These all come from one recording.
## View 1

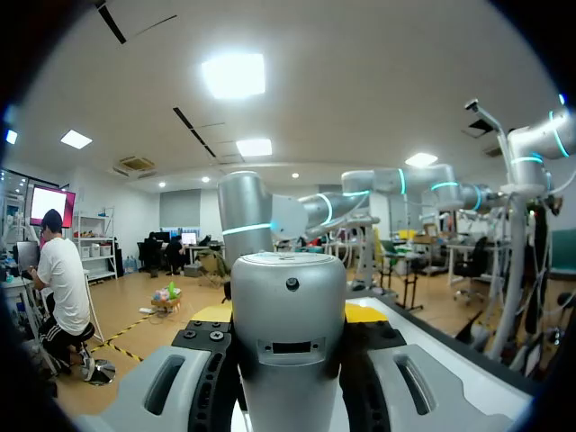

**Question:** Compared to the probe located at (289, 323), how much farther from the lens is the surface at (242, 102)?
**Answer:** 1.88 m

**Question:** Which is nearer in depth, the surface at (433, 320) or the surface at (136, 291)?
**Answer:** The surface at (433, 320)

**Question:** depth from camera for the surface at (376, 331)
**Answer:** 0.07 m

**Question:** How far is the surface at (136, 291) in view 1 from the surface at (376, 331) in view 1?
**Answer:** 3.94 m

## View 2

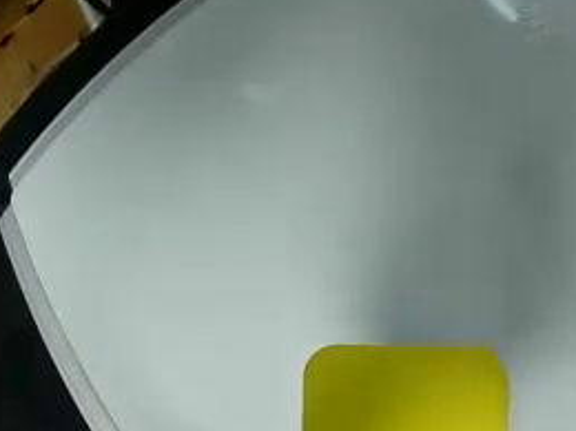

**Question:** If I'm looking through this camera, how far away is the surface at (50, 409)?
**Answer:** 0.24 m

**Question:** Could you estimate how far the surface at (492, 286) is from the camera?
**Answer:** 0.18 m

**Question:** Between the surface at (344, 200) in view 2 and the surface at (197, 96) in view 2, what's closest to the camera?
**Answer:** The surface at (344, 200) in view 2

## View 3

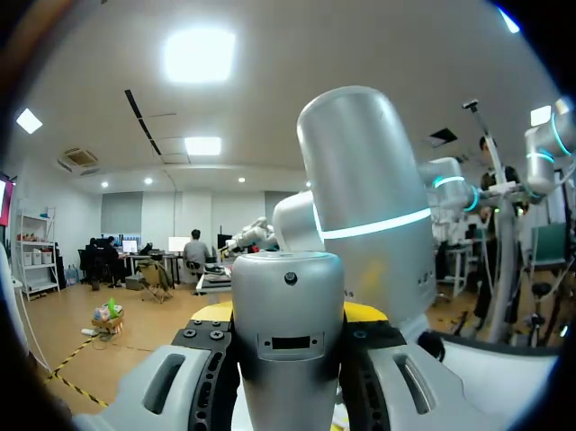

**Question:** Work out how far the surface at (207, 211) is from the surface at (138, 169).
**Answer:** 2.09 m

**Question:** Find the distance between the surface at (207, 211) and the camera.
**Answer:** 4.53 m

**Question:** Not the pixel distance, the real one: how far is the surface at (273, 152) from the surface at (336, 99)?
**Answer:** 3.47 m

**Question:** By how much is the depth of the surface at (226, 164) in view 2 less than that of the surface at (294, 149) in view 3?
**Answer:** 3.03 m

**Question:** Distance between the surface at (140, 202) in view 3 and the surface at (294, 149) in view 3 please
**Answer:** 4.34 m

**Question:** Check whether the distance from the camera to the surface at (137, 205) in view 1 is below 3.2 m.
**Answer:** No

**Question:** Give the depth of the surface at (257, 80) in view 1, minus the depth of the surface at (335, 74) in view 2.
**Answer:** 1.30 m

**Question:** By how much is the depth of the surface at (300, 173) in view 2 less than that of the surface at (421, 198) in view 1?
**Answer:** 4.14 m

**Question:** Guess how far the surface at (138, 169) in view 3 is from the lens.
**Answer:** 2.91 m

